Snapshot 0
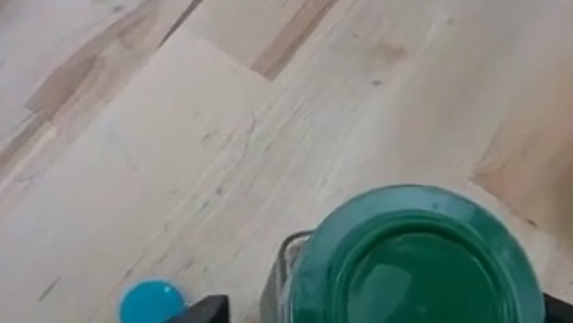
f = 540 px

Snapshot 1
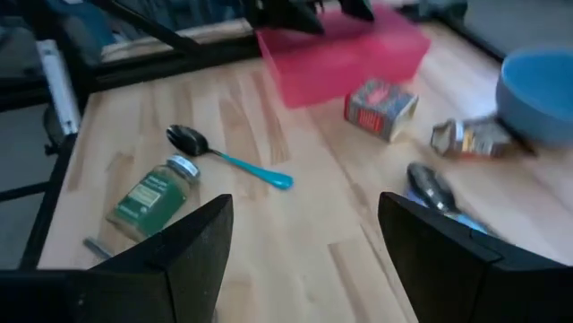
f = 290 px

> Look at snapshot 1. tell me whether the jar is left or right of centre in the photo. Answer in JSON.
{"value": "left"}
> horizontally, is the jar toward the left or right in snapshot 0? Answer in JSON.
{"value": "right"}
